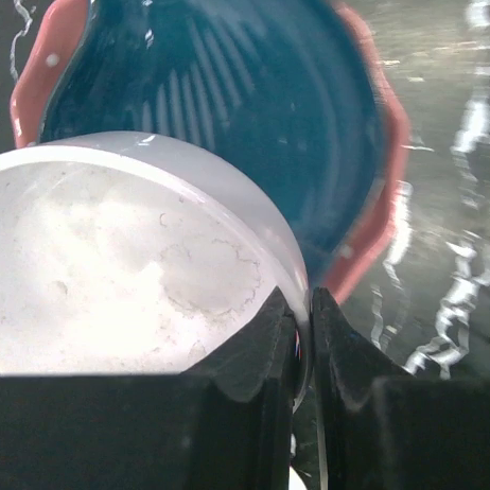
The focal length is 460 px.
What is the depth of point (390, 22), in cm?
22.7
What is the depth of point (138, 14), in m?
0.198
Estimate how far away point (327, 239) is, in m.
0.221
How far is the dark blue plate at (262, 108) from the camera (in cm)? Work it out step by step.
Actual size ~ 14.4 cm
Edge pixels: (88, 16), (381, 171)
Apparent size = sqrt((381 - 88)**2 + (171 - 16)**2) = 331 px
Depth = focal length * actual size / apparent size = 460 * 14.4 / 331 = 20.0 cm
